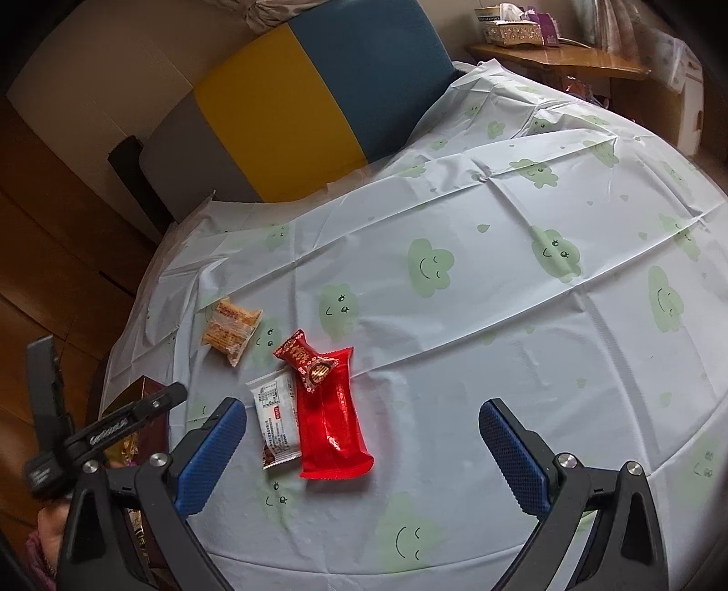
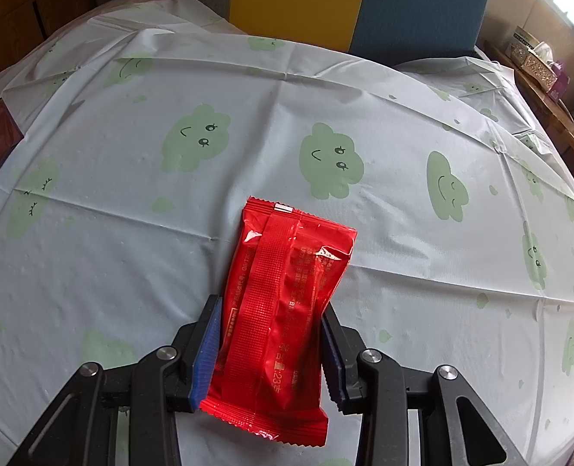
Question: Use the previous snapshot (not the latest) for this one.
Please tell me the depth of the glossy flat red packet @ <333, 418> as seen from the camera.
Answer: About 0.210 metres.

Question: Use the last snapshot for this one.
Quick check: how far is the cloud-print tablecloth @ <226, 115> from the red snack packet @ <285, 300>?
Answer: Approximately 0.140 metres.

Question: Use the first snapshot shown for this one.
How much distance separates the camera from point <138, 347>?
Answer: Its depth is about 0.471 metres.

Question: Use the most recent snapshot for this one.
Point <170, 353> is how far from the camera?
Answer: Estimated at 0.074 metres.

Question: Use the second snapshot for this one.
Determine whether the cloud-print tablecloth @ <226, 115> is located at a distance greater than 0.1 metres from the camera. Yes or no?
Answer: yes

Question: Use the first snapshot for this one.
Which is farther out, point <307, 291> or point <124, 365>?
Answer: Point <124, 365> is farther.

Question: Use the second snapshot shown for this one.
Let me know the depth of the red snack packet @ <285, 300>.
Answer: It's 0.110 metres away.

